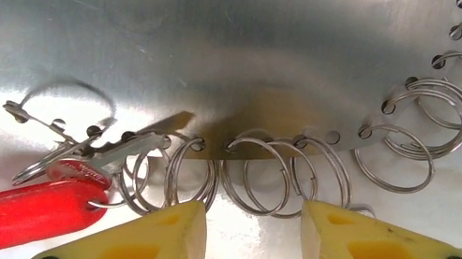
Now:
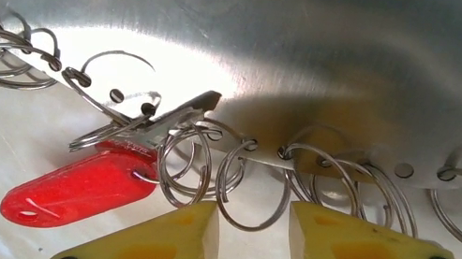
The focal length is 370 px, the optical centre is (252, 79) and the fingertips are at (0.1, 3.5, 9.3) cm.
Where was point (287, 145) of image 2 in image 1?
[230, 138]
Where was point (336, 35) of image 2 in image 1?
[257, 33]
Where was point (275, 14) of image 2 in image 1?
[203, 22]
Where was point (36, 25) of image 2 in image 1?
out of view
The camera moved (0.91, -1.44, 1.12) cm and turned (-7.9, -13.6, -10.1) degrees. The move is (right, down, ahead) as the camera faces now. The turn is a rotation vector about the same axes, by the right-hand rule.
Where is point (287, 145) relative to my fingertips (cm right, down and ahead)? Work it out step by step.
Same point in image 1: (230, 138)
Lens distortion: small
Without the rotation = (230, 138) rotated by (7.9, 13.6, 10.1) degrees = (312, 90)
Shift in y = 90 - 145 = -55 px
Pixels from centre = 90 - 79 = 11 px
Depth = (focal length * move down - pixels from centre * move ahead) / shift = (370 * (-1.44) - 11 * 1.12) / (-55) = (-532.8 - 12.32) / (-55) = -545.12 / (-55) = 9.9 cm
Right of the camera = (x - centre x) * depth / focal length = (287 - 252) * 9.9 / 370 = 0.9 cm
Down from the camera = (y - centre y) * depth / focal length = (145 - 79) * 9.9 / 370 = 1.8 cm
From the fingertips = (right, down, depth) - fingertips = (0.9, 1.8, 9.9) - (0.1, 3.5, 9.3) = (0.8, -1.7, 0.6) cm
Between the fingers? maybe
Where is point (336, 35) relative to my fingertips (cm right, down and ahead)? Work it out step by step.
Same point in image 1: (257, 33)
Lens distortion: small
Without the rotation = (257, 33) rotated by (7.9, 13.6, 10.1) degrees = (361, -13)
Shift in y = -13 - 35 = -48 px
Pixels from centre = -13 - 79 = -92 px
Depth = (focal length * move down - pixels from centre * move ahead) / shift = (370 * (-1.44) - (-92) * 1.12) / (-48) = (-532.8 - (-103.04)) / (-48) = -429.76 / (-48) = 9.0 cm
Right of the camera = (x - centre x) * depth / focal length = (336 - 252) * 9.0 / 370 = 2.0 cm
Down from the camera = (y - centre y) * depth / focal length = (35 - 79) * 9.0 / 370 = -1.1 cm
From the fingertips = (right, down, depth) - fingertips = (2.0, -1.1, 9.0) - (0.1, 3.5, 9.3) = (1.9, -4.6, -0.3) cm
Between the fingers? no
